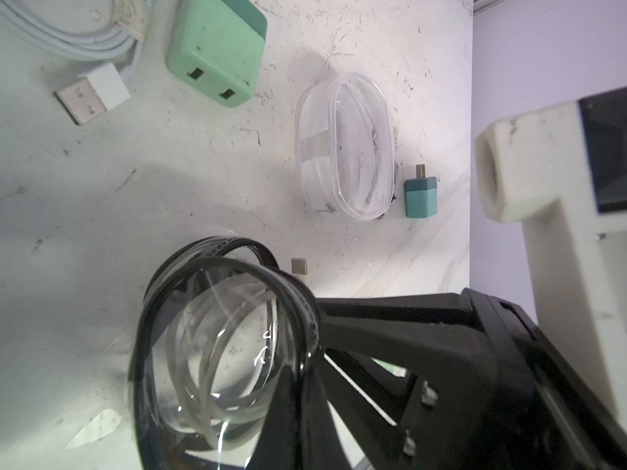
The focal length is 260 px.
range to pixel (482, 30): 0.616 m.
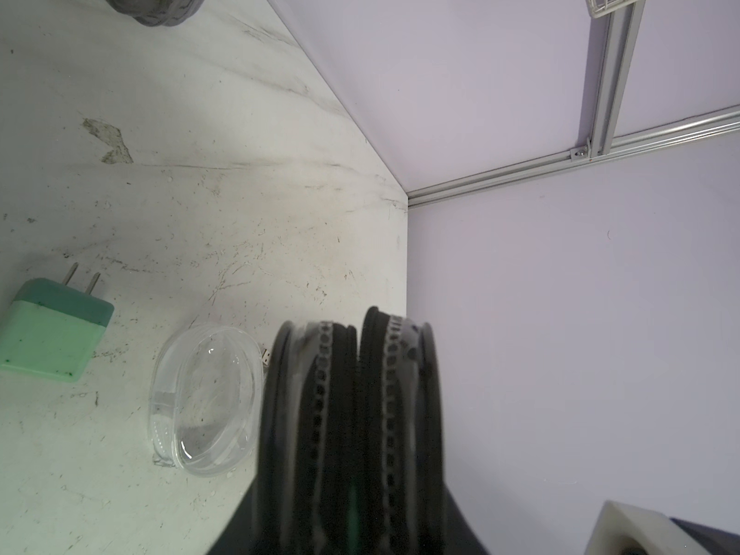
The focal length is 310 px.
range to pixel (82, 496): 0.183 m.
